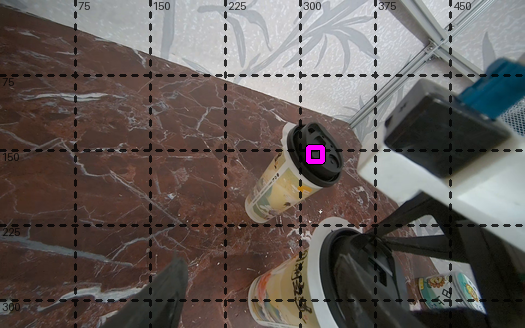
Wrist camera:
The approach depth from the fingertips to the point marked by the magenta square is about 139 mm.
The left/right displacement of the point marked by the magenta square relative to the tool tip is 64 mm right.
